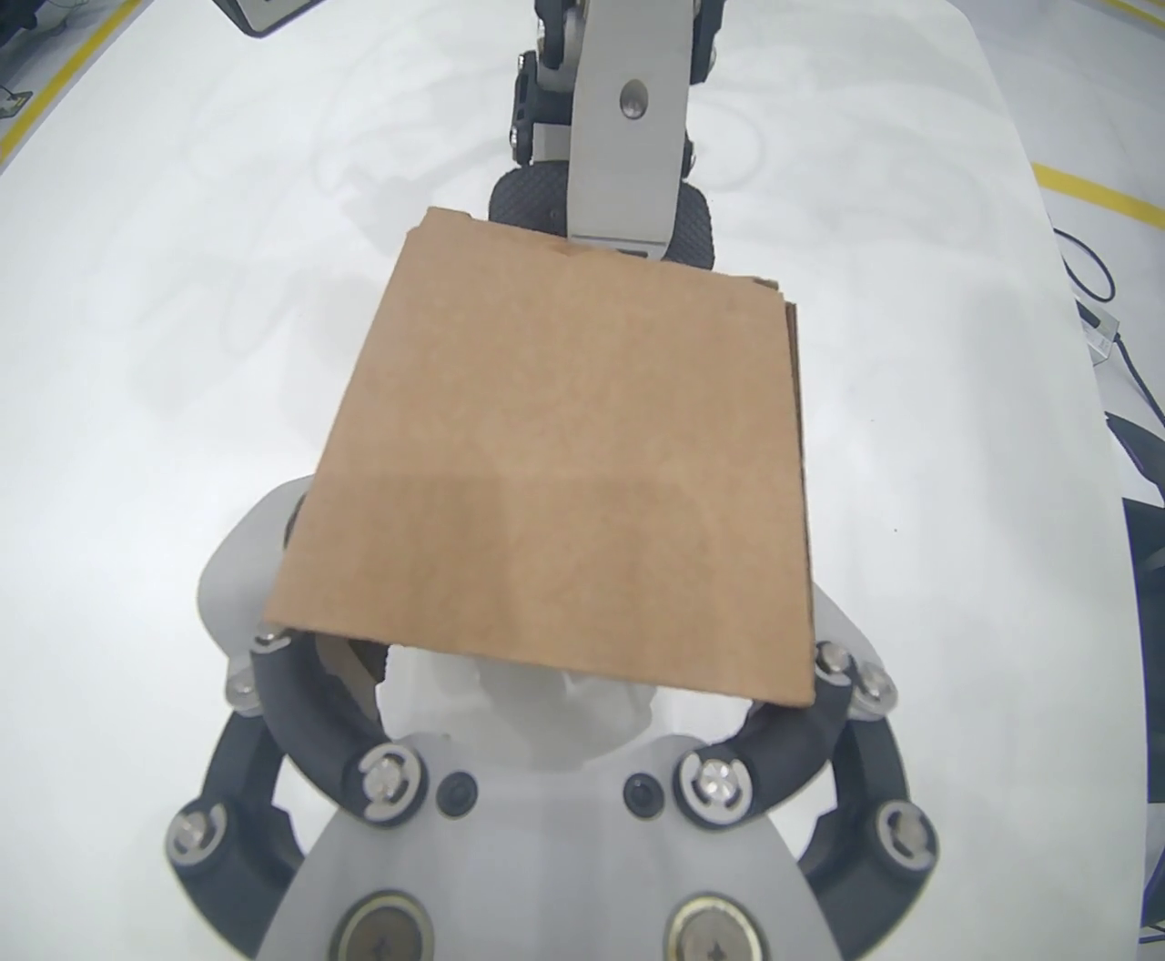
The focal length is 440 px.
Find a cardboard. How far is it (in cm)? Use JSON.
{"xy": [560, 465], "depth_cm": 7.9}
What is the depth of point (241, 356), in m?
0.172
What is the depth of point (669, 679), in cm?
6.9
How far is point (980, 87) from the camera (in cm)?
26.1
